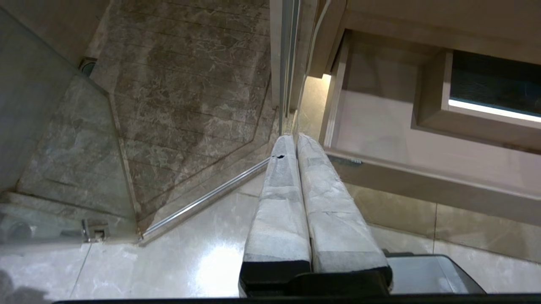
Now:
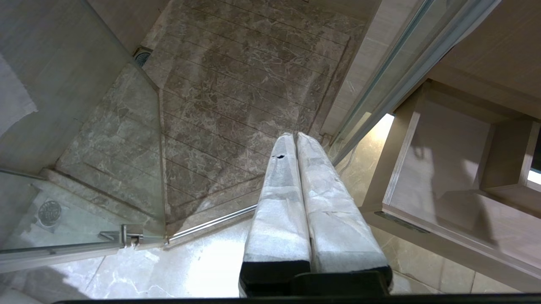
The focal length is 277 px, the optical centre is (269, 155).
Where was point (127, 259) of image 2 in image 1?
[105, 263]
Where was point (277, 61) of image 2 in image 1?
[221, 48]
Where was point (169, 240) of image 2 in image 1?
[142, 235]
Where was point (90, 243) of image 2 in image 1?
[47, 239]
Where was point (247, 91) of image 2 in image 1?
[197, 81]
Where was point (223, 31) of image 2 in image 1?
[164, 28]
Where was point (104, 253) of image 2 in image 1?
[63, 246]
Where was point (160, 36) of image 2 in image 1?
[103, 44]
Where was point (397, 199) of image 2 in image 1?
[346, 150]
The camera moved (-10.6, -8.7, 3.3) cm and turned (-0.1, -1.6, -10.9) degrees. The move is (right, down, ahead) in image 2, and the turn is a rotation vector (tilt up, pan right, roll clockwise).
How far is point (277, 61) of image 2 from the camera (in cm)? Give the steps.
In image 1: (221, 48)
Lens distortion: small
With the camera's turn undone = (221, 48) rotated by (0.1, 1.6, 10.9) degrees = (250, 41)
Parallax in x = 250 - 277 = -27 px
Pixels from centre = 250 - 269 = -19 px
Depth = (focal length × move right - pixels from centre × move ahead) / parallax = (277 × (-10.6) - (-19) × 3.3) / (-27) = (-2936.2 - (-62.7)) / (-27) = -2873.5 / (-27) = 106.4 cm
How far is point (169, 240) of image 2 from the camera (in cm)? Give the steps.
In image 1: (142, 235)
Lens distortion: small
With the camera's turn undone = (142, 235) rotated by (0.1, 1.6, 10.9) degrees = (139, 209)
Parallax in y = 209 - 240 = -31 px
Pixels from centre = 209 - 155 = 54 px
Depth = (focal length × move down - pixels from centre × move ahead) / parallax = (277 × (-8.7) - 54 × 3.3) / (-31) = (-2409.9 - 178.2) / (-31) = -2588.1 / (-31) = 83.5 cm
